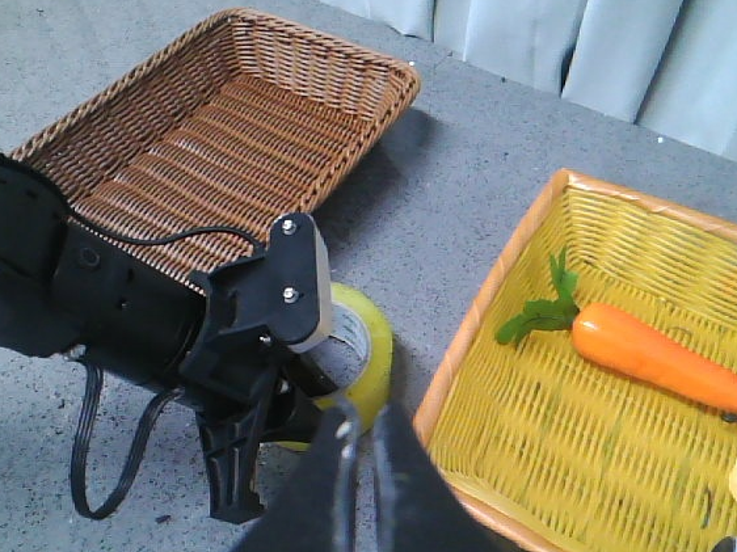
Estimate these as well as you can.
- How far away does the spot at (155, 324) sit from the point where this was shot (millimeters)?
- It's roughly 290 millimeters from the lens.
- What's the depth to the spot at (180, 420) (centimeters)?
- 44.8 centimeters from the camera.
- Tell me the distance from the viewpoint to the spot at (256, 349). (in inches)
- Around 12.6 inches.
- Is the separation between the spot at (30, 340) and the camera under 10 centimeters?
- No
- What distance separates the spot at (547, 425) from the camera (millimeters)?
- Roughly 436 millimeters from the viewpoint.
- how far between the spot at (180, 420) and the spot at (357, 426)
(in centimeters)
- It comes to 37.9 centimeters.
